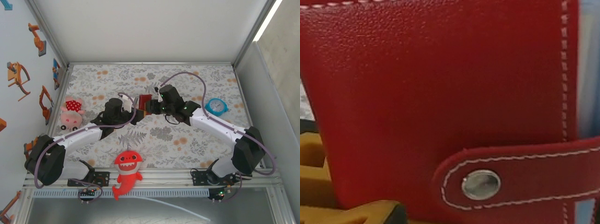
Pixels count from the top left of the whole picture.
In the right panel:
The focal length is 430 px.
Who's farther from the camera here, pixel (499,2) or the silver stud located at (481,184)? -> silver stud located at (481,184)
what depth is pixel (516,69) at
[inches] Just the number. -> 3.6
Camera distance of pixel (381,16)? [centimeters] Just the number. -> 8.6
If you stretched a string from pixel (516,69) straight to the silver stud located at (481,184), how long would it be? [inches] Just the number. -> 1.4
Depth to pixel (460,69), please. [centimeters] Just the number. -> 9.3
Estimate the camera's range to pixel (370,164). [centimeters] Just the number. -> 11.4
